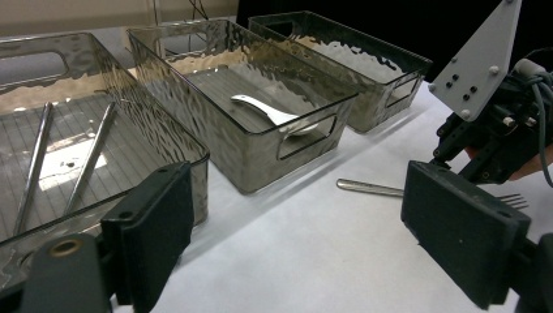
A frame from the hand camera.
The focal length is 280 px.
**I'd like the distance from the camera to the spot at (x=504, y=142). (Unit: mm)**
roughly 238 mm

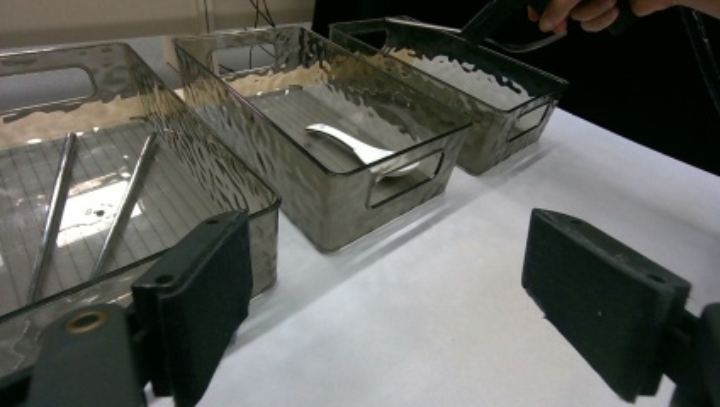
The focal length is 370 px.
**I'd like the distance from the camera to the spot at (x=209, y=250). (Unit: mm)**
roughly 75 mm

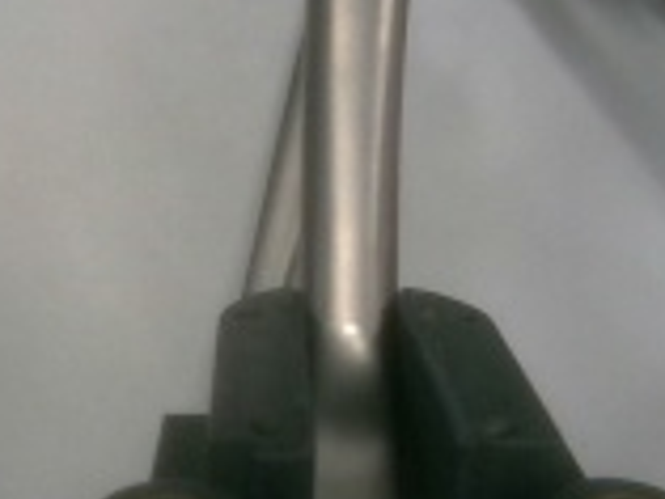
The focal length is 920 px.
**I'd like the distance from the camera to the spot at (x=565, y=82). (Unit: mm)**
roughly 186 mm

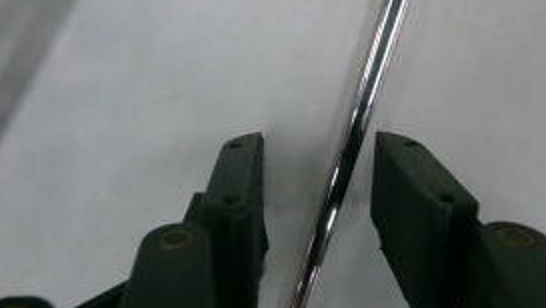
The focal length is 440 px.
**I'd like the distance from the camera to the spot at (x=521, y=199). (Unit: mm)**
roughly 116 mm

